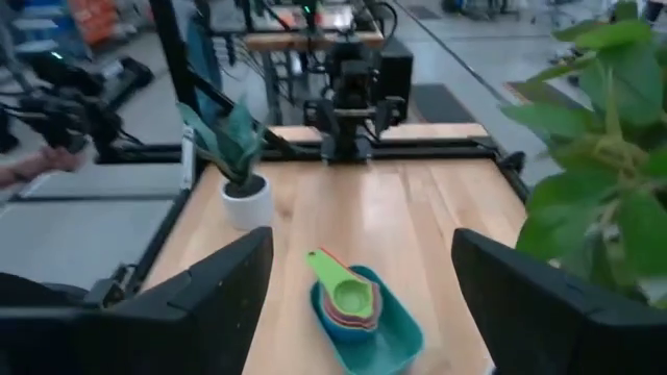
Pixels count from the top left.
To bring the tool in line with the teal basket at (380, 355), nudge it right.
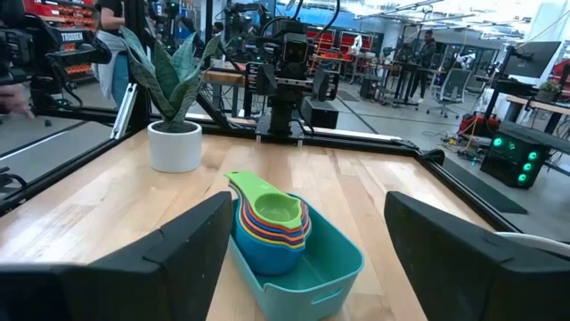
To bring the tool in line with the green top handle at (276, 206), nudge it left.
